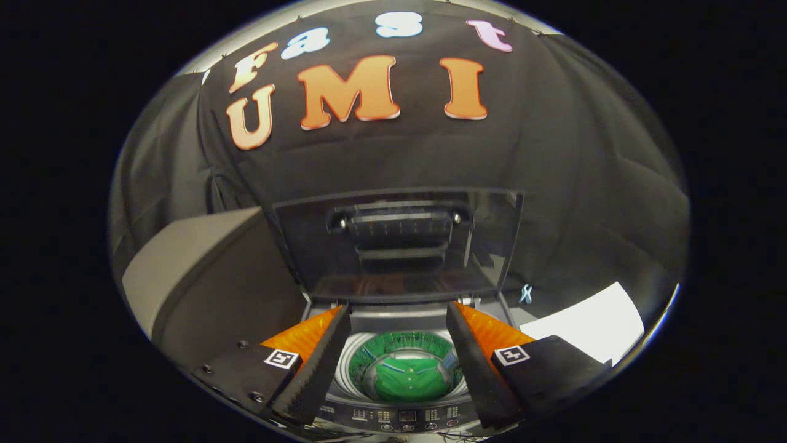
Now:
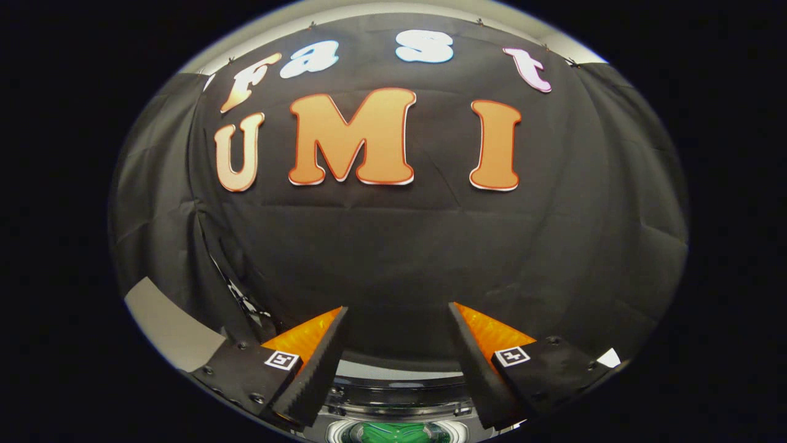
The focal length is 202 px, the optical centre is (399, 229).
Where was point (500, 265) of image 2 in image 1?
[484, 181]
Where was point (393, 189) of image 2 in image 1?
[385, 123]
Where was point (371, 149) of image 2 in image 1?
[365, 96]
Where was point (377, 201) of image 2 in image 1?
[374, 132]
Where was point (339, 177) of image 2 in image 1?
[342, 118]
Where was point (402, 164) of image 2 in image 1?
[390, 104]
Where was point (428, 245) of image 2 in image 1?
[419, 164]
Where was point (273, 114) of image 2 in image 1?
[282, 84]
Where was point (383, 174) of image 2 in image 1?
[377, 111]
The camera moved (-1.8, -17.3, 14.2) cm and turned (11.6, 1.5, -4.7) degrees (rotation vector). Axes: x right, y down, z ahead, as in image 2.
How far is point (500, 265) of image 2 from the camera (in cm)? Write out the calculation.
Match in image 1: (484, 181)
Lens distortion: too large to triangulate
Depth by eye ≈ 59.6 cm
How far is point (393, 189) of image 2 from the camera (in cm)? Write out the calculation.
Match in image 1: (385, 123)
Lens distortion: too large to triangulate
Depth by eye ≈ 54.4 cm
